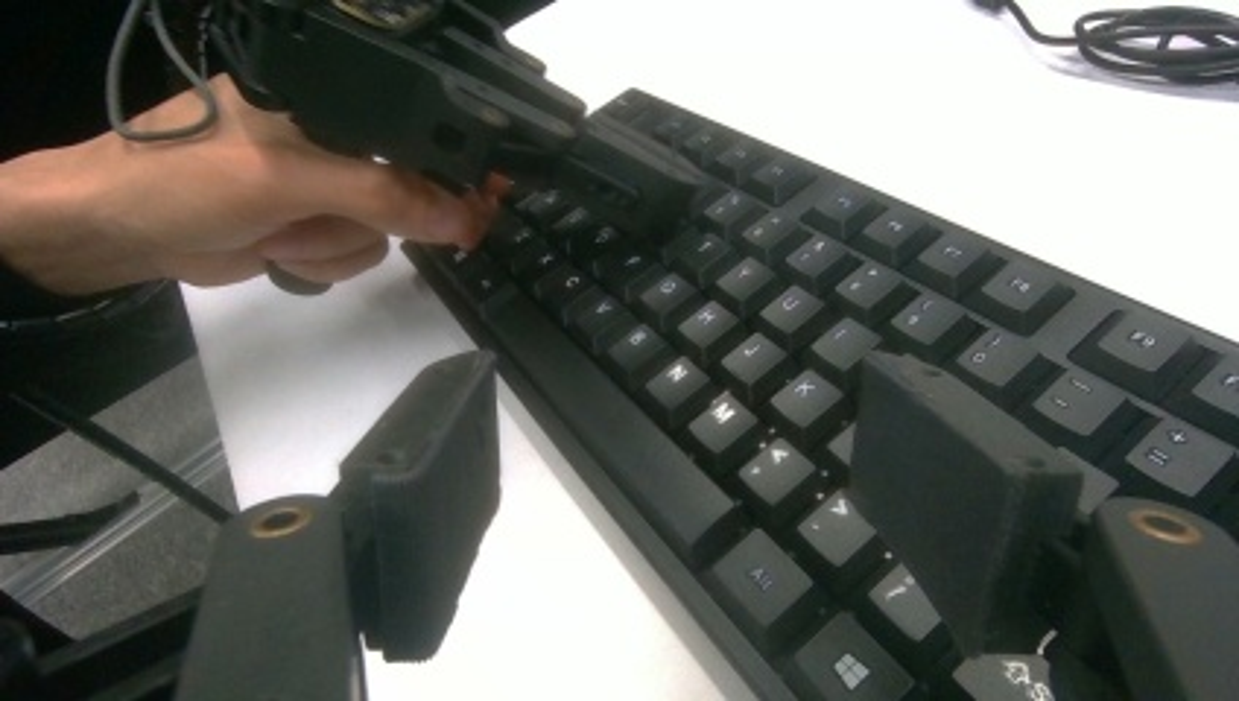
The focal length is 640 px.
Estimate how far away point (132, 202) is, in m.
0.206
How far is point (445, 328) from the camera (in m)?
0.244
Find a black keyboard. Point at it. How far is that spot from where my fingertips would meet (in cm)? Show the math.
Where the fingertips would meet: pixel (668, 387), depth ≈ 11.2 cm
Black keyboard: pixel (682, 343), depth ≈ 18.3 cm
Ahead = object depth − fingertip depth = 18.3 − 11.2 = 7.1 cm
Right of the fingertips ≈ 1.0 cm
Down from the fingertips ≈ -0.9 cm
Distance = √(ahead² + right² + down²) = √(7.1² + 1.0² + (-0.9)²) = 7.2 cm
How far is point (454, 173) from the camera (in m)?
0.176
